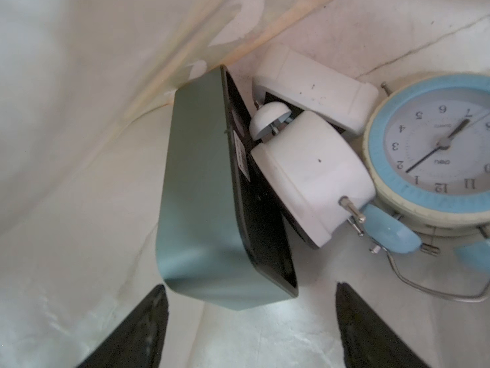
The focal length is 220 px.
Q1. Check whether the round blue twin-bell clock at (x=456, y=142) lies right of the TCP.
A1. yes

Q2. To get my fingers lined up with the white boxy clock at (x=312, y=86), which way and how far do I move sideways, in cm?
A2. right 4.2

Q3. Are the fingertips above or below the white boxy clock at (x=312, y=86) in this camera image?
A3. below

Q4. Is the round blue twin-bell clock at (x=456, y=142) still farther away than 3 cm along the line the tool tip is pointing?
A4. yes

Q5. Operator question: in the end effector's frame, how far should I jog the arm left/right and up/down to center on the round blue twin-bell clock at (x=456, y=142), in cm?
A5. right 11.4 and up 4.5

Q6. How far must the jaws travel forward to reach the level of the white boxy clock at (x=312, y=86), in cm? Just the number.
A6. 9.8

